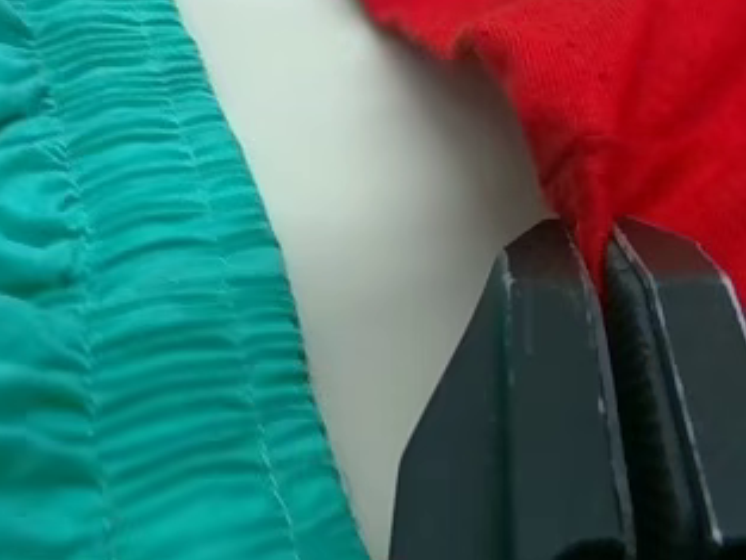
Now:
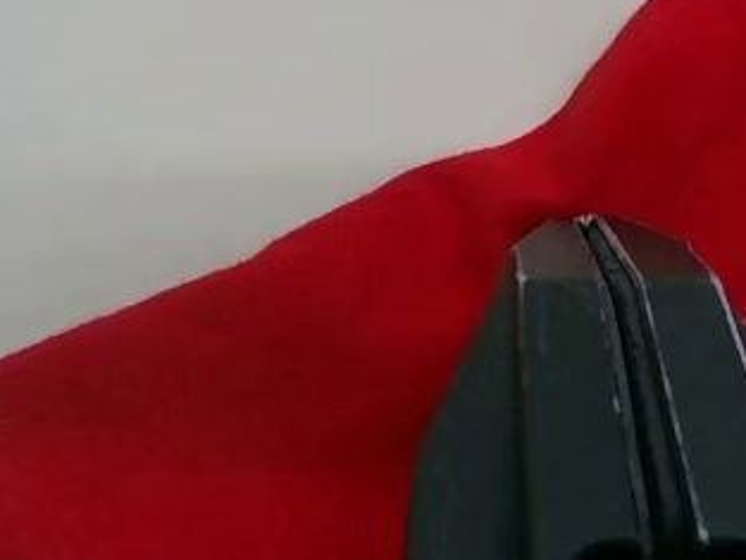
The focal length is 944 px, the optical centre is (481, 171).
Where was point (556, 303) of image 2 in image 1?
on the gripper
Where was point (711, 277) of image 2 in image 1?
on the gripper
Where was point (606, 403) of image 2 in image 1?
on the gripper
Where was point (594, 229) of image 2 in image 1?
on the gripper
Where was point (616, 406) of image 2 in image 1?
on the gripper
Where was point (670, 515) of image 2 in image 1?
on the gripper
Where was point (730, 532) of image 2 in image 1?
on the gripper
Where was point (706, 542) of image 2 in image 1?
on the gripper
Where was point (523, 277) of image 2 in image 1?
on the gripper
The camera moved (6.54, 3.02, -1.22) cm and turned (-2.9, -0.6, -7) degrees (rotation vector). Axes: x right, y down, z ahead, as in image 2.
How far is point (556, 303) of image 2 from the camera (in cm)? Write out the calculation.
In image 1: it moves with the camera, so can't triangulate
Depth ~ 7.0 cm
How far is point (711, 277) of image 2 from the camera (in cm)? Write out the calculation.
In image 1: it moves with the camera, so can't triangulate
Depth ~ 7.3 cm
